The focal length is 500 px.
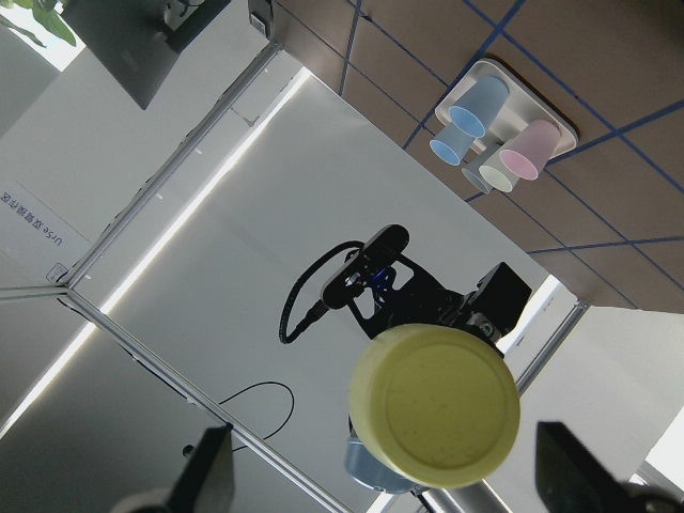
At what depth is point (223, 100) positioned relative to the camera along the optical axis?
1420 mm

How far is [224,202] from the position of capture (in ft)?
8.330

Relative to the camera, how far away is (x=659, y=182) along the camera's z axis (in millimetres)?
780

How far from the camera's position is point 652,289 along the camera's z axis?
110.4 cm

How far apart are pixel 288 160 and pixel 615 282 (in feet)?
5.697

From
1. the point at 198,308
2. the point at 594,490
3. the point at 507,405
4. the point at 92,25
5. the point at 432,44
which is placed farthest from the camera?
the point at 198,308

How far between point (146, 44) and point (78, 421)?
2.033 meters

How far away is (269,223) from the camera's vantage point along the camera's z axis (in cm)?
254.5

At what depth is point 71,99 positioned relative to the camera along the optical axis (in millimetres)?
2546

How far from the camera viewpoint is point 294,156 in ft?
8.393

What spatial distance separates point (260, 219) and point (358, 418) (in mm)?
2275

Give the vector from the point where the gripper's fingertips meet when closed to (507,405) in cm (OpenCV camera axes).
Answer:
(8.4, 3.0, 13.3)

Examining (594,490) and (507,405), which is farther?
(507,405)

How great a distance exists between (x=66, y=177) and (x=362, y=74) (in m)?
1.979

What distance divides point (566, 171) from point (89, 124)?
241.6 cm

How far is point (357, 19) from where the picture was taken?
1003mm

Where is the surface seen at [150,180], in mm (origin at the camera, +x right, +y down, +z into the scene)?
(-548, -216, 1404)

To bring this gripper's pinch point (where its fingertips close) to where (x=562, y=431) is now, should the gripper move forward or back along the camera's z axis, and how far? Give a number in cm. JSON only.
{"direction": "back", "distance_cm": 2.4}

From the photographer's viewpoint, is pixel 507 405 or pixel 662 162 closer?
pixel 507 405

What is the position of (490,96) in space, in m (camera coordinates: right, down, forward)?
(0.244, -0.268, 0.832)

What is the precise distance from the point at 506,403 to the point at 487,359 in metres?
0.027

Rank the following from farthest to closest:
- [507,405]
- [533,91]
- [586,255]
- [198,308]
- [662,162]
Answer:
1. [198,308]
2. [586,255]
3. [533,91]
4. [662,162]
5. [507,405]

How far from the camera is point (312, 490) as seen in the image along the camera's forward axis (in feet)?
5.100

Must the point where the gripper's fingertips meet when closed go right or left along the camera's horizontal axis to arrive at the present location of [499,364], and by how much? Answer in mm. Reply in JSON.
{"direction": "right", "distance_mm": 81}

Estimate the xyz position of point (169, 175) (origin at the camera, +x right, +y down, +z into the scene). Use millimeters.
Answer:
(-499, -231, 1421)

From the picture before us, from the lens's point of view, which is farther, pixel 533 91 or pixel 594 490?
pixel 533 91

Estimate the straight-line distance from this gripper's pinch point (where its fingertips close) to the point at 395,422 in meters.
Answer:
0.148
